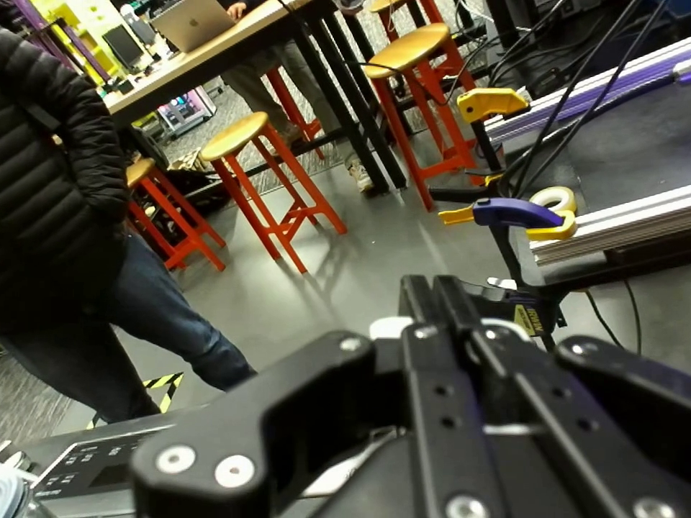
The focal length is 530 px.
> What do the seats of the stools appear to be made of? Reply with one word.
Wood
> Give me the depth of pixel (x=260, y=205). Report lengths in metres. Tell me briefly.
2.40 m or so.
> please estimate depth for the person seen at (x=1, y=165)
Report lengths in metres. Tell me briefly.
Depth: 1.03 m.
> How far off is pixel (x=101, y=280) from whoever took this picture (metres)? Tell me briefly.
Around 1.21 m.
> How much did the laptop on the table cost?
I can't tell the laptop's price from the photo.
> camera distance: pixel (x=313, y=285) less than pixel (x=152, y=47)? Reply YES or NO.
YES
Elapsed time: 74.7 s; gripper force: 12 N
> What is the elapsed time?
74.7 s
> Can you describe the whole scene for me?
A black gripper fills the bottom of a tilted view of a workshop or lab with a grey floor. Wooden-topped stools with red-orange legs stand near a long table holding a laptop, and a person in a black puffy jacket and jeans stands on the left. On the right, there are clamps with yellow parts, a roll of tape, cables and metal rails.
